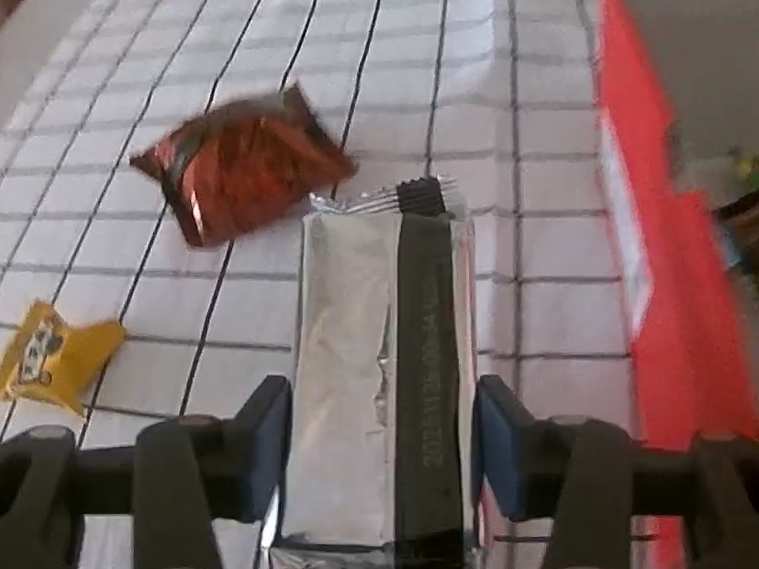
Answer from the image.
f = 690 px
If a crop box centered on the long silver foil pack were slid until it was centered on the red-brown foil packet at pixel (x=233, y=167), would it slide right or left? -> left
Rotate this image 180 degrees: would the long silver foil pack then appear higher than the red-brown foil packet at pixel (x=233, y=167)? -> yes
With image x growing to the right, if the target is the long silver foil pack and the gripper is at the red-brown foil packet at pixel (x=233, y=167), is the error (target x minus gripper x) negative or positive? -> positive
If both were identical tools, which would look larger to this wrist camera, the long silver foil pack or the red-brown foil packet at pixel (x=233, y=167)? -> the long silver foil pack
